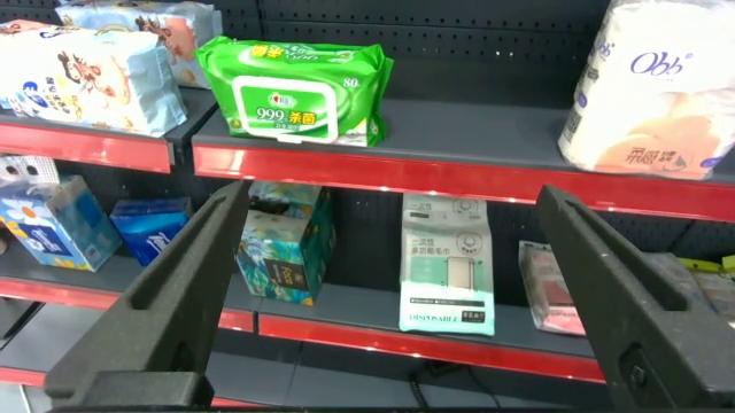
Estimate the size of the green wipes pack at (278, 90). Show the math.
Actual span ~ 18.1 cm
Edge pixels: (213, 87), (382, 96)
Span in pixels = sqrt((382 - 213)**2 + (96 - 87)**2) = 169 px
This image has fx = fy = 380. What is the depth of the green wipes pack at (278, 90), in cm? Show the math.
Depth = focal length * actual span / span in pixels = 380 * 18.1 / 169 = 40.7 cm
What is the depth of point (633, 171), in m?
0.406
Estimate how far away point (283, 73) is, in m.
0.385
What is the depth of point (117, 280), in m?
0.752
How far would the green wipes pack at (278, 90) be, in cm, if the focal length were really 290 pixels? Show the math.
Depth = focal length * actual span / span in pixels = 290 * 18.1 / 169 = 31.1 cm
